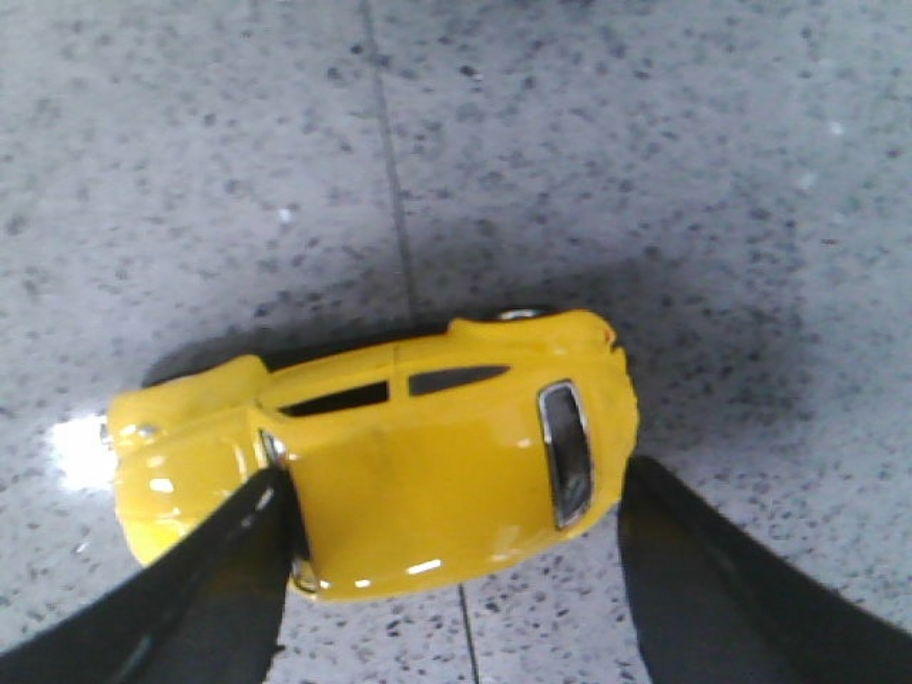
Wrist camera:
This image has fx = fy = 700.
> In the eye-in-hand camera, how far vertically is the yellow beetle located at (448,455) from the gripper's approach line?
Up by 0.013 metres
